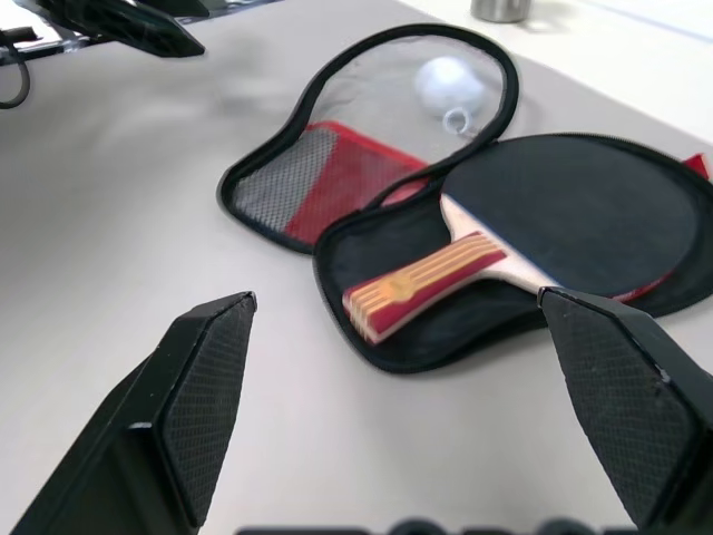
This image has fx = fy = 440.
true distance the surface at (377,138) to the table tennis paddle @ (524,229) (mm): 142
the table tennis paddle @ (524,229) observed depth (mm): 244
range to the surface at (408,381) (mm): 203
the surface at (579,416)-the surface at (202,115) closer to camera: surface at (579,416)
